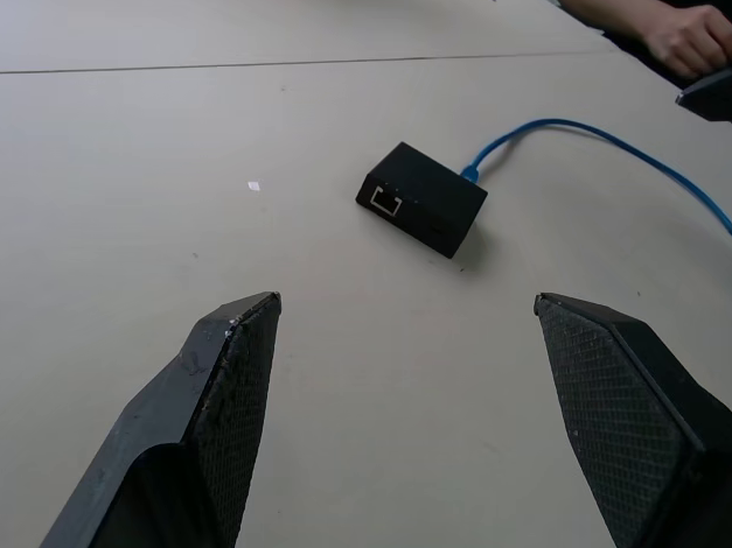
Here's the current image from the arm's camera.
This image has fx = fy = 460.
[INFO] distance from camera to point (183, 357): 2.8 inches
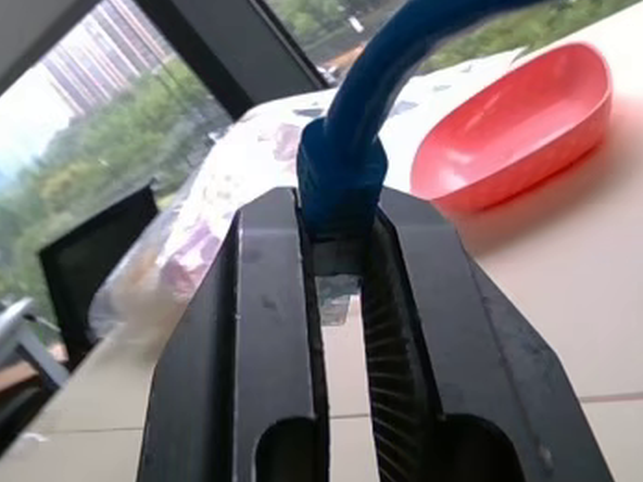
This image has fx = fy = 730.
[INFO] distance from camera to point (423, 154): 21.0 inches
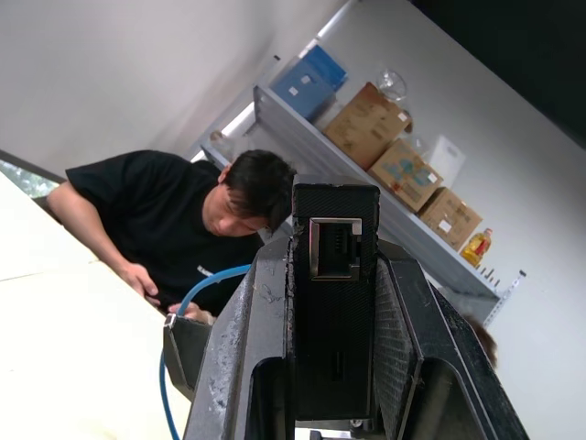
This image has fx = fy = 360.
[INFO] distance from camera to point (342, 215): 3.5 inches
